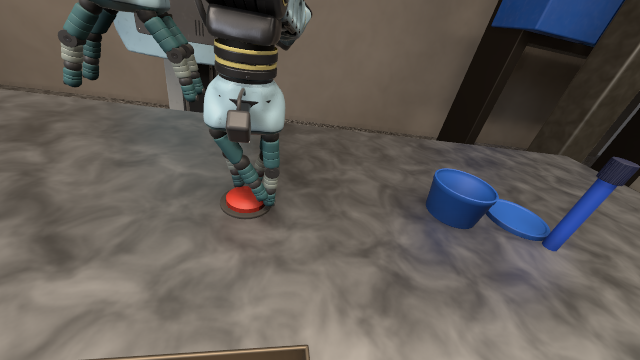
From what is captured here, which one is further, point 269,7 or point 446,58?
point 446,58

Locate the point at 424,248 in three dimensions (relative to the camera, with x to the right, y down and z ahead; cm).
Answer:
(13.7, 9.0, 34.0)

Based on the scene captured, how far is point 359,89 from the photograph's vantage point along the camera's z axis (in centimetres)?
289.6

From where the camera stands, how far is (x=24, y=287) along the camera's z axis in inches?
8.40

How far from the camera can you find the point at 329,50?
8.645 ft

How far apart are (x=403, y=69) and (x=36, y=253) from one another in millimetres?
3134

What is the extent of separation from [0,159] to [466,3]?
3397mm

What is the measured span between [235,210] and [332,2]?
269.6cm

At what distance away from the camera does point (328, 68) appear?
272.8 cm

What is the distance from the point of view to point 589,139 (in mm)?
1418

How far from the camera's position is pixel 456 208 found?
372 mm

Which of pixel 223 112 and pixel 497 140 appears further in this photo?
pixel 497 140

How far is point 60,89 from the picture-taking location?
2.483 metres

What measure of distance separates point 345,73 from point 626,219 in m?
2.592

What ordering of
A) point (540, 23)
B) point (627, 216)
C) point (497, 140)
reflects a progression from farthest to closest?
point (497, 140) → point (540, 23) → point (627, 216)

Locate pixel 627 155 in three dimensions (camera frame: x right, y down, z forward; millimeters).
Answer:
(3530, -281, 2977)

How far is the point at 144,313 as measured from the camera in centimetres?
21.3

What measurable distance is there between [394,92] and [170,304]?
3.124 m

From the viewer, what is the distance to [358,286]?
27.2cm

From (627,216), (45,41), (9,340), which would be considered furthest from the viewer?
(45,41)

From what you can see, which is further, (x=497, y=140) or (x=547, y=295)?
(x=497, y=140)

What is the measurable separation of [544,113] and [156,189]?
177.75 inches

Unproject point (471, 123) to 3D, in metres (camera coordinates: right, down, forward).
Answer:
(1.337, -0.499, 2.288)
